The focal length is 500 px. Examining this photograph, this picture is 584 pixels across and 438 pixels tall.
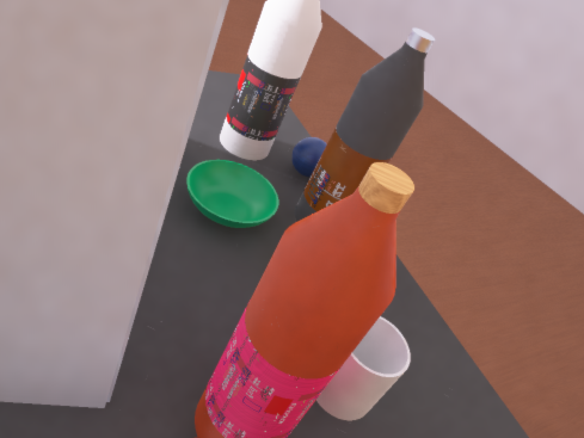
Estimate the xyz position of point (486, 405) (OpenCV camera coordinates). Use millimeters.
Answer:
(240, 230, 627)

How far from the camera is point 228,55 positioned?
8.822 ft

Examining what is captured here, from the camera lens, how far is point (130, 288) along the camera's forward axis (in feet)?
1.155

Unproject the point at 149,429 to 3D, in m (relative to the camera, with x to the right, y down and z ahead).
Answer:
(-0.127, 0.188, 0.457)

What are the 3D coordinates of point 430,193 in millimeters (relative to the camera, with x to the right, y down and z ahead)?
(657, -119, 2385)

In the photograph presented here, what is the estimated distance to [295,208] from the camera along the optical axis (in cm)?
77.1

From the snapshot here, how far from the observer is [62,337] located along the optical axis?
1.246 ft

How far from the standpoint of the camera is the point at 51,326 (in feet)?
1.213

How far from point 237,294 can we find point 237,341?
0.215 meters

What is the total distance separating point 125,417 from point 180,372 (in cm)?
6.8

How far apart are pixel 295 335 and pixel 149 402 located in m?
0.211

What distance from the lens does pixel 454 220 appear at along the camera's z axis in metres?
2.286

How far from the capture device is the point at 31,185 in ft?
0.932

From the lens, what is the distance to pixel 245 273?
63.8cm

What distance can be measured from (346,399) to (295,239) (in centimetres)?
25.2

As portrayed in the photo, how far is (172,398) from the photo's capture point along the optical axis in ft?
1.594

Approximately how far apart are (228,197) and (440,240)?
61.59 inches
